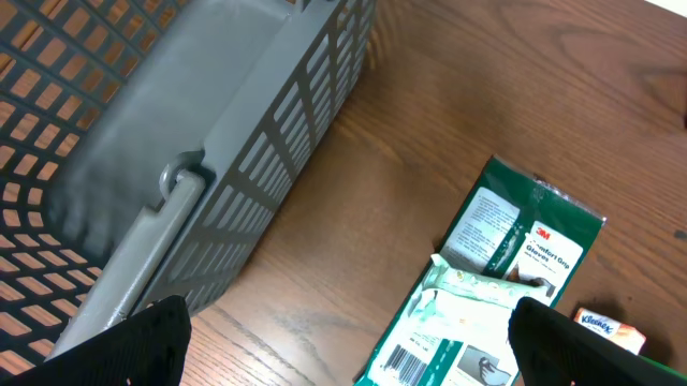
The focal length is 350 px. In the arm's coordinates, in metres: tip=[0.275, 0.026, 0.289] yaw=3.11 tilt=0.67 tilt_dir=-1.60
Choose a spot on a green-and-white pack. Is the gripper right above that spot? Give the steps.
Green-and-white pack: at (519, 239)
Going straight down, the gripper lands at: (343, 282)
Gap right in the image ≈ 0.191 m
Gap up in the image ≈ 0.047 m
Image right, in the arm's axes = (cos(yaw), sin(yaw)) = (cos(3.11), sin(3.11)) = (-1.000, 0.032)
Image up, in the arm's axes = (-sin(yaw), cos(yaw)) = (-0.032, -1.000)
Move = gap right · image right + gap up · image up = 0.191 · (-1.000, 0.032) + 0.047 · (-0.032, -1.000) = (-0.193, -0.041) m
Target = tip + move = (0.275, 0.026) + (-0.193, -0.041) = (0.082, -0.015) m
Distance to move = √((-0.193)² + (-0.041)²) = 0.197 m
Lined up (within 0.02 m)? 0.197 ≥ 0.02, so no
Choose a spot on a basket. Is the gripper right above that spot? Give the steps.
Basket: at (158, 145)
Going straight down, the gripper lands at: (343, 282)
Gap right in the image ≈ -0.217 m
Gap up in the image ≈ 0.151 m
Image right, in the arm's axes = (cos(yaw), sin(yaw)) = (cos(3.11), sin(3.11)) = (-1.000, 0.032)
Image up, in the arm's axes = (-sin(yaw), cos(yaw)) = (-0.032, -1.000)
Move = gap right · image right + gap up · image up = -0.217 · (-1.000, 0.032) + 0.151 · (-0.032, -1.000) = (0.212, -0.158) m
Target = tip + move = (0.275, 0.026) + (0.212, -0.158) = (0.487, -0.132) m
Distance to move = √(0.212² + (-0.158)²) = 0.264 m
Lined up (within 0.02 m)? 0.264 ≥ 0.02, so no
